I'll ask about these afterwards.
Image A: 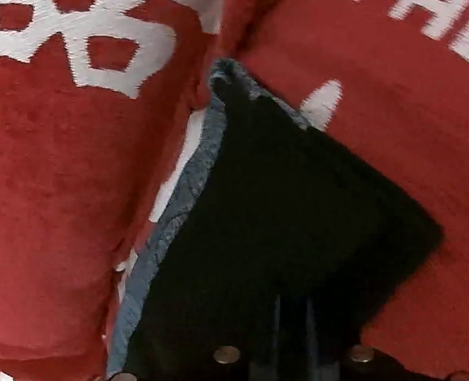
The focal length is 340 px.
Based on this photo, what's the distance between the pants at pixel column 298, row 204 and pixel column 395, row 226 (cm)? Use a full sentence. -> A string stretched from the pants at pixel column 298, row 204 to pixel column 395, row 226 would measure 4.5 cm.
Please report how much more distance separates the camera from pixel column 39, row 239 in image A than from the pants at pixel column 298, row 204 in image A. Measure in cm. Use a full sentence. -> Depth-wise, pixel column 39, row 239 in image A exceeds the pants at pixel column 298, row 204 in image A by 10.3 cm.
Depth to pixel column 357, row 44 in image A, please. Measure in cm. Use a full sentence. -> The camera depth at pixel column 357, row 44 in image A is 13.6 cm.
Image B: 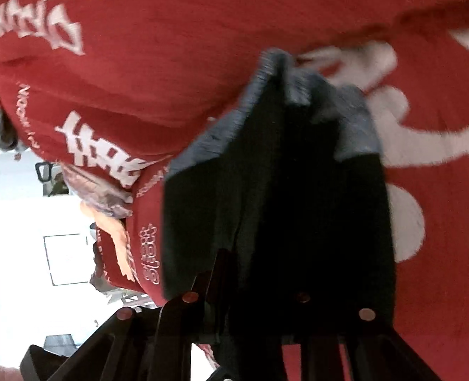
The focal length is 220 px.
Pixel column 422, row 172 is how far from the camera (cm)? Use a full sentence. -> The camera's distance to pixel column 422, row 172 comes out to 9.7 cm.
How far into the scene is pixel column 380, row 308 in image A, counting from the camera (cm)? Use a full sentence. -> The camera sees pixel column 380, row 308 in image A at a depth of 11.9 cm.
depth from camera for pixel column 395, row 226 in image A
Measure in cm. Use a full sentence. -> Pixel column 395, row 226 in image A appears at a camera distance of 11.4 cm.
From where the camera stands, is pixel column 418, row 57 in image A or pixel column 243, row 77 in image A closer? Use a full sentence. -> Comparing pixel column 418, row 57 in image A with pixel column 243, row 77 in image A, the nearer to the camera is pixel column 418, row 57 in image A.
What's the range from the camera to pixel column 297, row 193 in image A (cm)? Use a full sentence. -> The camera's distance to pixel column 297, row 193 in image A comes out to 14.7 cm.
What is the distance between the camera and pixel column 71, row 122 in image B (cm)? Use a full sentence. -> Pixel column 71, row 122 in image B is at a depth of 35.2 cm.
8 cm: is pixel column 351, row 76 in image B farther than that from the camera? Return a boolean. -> True
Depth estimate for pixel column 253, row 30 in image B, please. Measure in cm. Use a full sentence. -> From the lens, pixel column 253, row 30 in image B is about 12.7 cm away.
